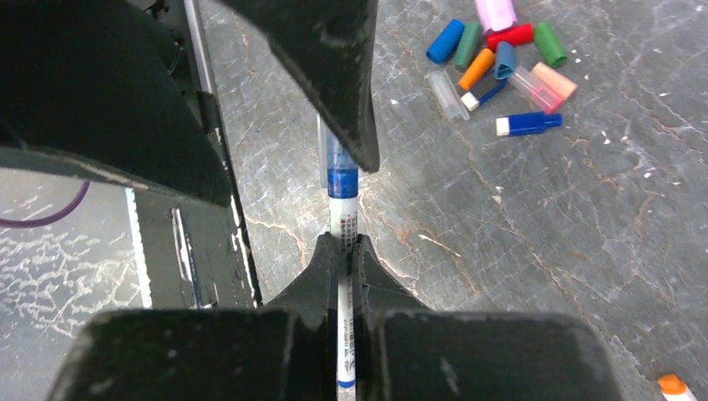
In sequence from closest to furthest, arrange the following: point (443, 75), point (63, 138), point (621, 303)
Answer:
point (63, 138) → point (621, 303) → point (443, 75)

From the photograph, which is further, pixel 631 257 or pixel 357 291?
pixel 631 257

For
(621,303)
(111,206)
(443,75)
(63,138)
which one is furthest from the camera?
(111,206)

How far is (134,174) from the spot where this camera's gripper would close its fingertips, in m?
0.081

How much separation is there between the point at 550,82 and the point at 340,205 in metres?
0.196

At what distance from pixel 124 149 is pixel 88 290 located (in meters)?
0.374

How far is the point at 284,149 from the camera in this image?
12.67 inches

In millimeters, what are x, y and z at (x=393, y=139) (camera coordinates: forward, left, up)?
(289, -33, 49)

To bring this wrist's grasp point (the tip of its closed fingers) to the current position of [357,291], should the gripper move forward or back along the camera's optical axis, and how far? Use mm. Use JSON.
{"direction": "back", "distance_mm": 59}

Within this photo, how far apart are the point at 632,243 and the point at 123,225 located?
1.445ft

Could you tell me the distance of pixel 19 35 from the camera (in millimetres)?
76

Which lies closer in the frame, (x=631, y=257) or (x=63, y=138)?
(x=63, y=138)

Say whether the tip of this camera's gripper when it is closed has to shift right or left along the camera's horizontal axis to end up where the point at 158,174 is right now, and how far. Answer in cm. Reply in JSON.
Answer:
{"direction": "left", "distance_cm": 5.6}

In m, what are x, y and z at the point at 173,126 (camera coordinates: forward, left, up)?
(0.119, 0.059, 0.025)

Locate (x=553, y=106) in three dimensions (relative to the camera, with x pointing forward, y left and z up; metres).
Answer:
(0.245, -0.137, 0.065)

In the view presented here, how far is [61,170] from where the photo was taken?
0.294 ft

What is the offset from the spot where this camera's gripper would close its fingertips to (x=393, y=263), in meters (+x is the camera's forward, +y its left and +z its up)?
(0.129, -0.033, -0.031)

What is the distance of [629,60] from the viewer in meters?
0.239

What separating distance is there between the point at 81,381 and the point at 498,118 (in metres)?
0.278

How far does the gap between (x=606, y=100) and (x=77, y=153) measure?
0.951 ft

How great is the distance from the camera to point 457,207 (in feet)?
0.875

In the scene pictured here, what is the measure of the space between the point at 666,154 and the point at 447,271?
0.518 ft

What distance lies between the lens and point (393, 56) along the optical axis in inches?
11.65

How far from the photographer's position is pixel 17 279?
42.0 cm

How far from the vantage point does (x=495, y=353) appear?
32 millimetres

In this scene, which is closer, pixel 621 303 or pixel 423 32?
pixel 621 303

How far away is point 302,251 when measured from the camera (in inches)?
12.02
